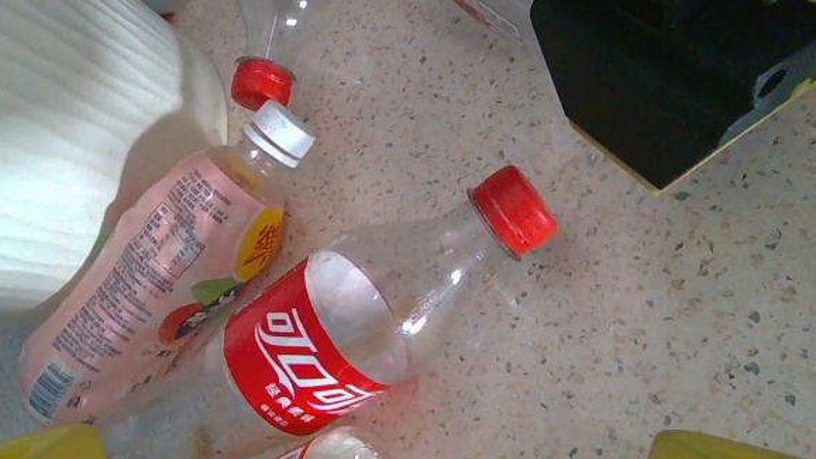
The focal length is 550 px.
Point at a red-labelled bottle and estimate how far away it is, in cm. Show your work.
Pixel: (360, 314)
Edges: (280, 279), (356, 405)
Size in the image = sqrt((356 - 280)^2 + (405 - 279)^2) = 147 px
Actual size ≈ 5.6 cm
Depth = focal length * actual size / size in the image = 550 * 5.6 / 147 = 21.0 cm
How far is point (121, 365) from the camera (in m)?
0.28
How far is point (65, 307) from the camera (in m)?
0.28
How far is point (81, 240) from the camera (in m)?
0.27
